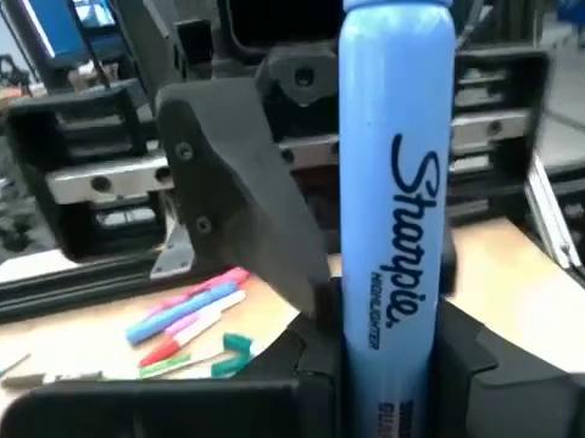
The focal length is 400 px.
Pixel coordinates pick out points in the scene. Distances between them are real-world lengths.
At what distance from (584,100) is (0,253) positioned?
12.859 feet

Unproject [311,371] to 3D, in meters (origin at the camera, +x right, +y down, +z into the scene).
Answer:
(0.003, 0.023, 0.059)

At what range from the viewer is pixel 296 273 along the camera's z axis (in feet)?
0.301

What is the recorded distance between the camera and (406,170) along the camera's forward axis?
0.201 ft

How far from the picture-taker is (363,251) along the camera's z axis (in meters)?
0.067

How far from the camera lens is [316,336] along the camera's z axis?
7.1 centimetres

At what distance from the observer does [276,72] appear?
0.464 feet

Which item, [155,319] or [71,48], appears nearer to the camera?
[155,319]

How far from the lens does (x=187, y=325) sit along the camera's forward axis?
420mm

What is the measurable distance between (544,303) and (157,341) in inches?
14.66

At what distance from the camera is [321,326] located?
0.075m

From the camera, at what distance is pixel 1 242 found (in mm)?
2217

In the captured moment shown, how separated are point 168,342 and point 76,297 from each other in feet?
0.574

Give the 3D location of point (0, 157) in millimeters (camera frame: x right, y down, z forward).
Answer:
(-2828, -598, 4117)

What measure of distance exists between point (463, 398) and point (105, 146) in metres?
0.138

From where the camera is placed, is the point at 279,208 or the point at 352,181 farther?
the point at 279,208

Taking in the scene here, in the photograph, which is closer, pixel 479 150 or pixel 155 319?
pixel 479 150
